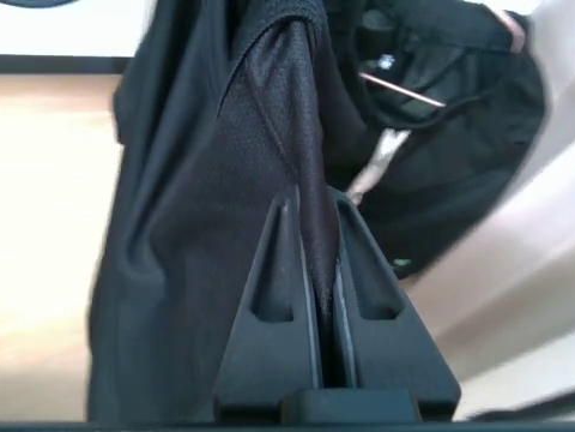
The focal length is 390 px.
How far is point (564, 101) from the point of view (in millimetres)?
498

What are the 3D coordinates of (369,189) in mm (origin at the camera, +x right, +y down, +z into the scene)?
(116, -38, 544)

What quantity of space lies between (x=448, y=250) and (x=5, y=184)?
117.8 centimetres

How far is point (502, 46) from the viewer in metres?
0.42

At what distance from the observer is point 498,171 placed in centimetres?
51.8

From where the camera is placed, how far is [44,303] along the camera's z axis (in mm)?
943

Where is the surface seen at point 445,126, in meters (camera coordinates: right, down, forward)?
(0.191, -0.108, 0.466)

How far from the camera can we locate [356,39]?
1.445ft

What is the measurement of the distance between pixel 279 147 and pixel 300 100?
1.5cm

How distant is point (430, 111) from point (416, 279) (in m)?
0.38

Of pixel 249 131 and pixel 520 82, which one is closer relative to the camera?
pixel 249 131

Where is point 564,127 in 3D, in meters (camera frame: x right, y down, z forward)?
(0.363, -0.115, 0.503)

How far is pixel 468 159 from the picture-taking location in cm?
50.3

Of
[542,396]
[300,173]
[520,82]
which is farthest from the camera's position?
[542,396]

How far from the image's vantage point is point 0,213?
1.03 m

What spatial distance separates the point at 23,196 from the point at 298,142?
1.24 meters

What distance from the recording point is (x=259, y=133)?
0.12 metres

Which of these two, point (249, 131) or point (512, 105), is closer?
point (249, 131)

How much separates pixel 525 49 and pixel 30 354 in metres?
1.08

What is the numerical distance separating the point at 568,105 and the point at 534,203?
0.14m

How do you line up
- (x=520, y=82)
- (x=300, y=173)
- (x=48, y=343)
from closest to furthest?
(x=300, y=173)
(x=520, y=82)
(x=48, y=343)

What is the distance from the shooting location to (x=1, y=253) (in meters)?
0.97

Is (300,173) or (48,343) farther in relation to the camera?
(48,343)
